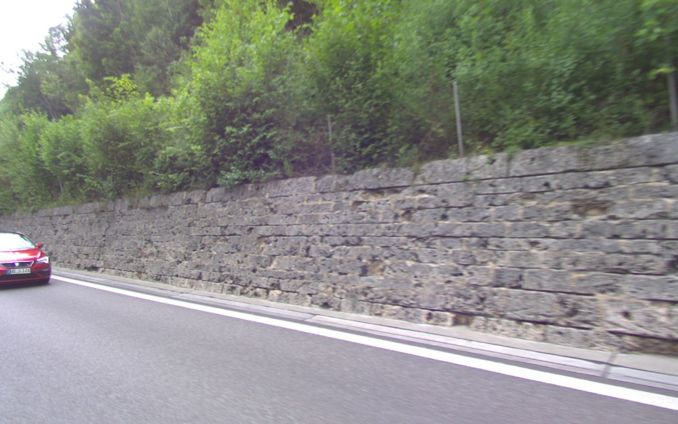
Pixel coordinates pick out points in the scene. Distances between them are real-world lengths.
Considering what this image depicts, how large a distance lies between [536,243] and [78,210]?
1601 centimetres

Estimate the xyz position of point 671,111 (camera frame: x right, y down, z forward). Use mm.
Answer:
(3953, -1160, 5259)

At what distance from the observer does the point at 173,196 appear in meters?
11.3

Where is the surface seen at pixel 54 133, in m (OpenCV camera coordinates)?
(-11.11, -2.96, 16.18)

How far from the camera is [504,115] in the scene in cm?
643

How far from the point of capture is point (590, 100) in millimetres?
5669

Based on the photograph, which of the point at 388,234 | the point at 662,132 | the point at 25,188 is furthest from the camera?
the point at 25,188

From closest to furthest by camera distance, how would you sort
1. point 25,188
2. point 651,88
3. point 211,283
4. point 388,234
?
1. point 651,88
2. point 388,234
3. point 211,283
4. point 25,188

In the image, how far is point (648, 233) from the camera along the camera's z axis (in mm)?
4732

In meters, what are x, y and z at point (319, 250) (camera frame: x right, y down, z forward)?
(-0.35, 0.67, 7.56)

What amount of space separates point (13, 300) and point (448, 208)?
9.18 metres

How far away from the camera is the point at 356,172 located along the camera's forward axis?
7.96 meters

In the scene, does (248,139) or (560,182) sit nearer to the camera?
(560,182)

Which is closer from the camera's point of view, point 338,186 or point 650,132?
point 650,132

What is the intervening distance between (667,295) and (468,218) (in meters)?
2.30

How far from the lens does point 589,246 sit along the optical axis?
506 cm

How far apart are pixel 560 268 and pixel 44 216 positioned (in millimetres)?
20530

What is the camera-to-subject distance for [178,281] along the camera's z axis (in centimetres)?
1007

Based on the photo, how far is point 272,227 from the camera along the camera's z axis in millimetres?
8457

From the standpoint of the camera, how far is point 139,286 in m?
10.8

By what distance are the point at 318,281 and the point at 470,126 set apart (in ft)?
11.9

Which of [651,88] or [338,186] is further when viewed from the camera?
[338,186]

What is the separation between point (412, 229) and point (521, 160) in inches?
69.3
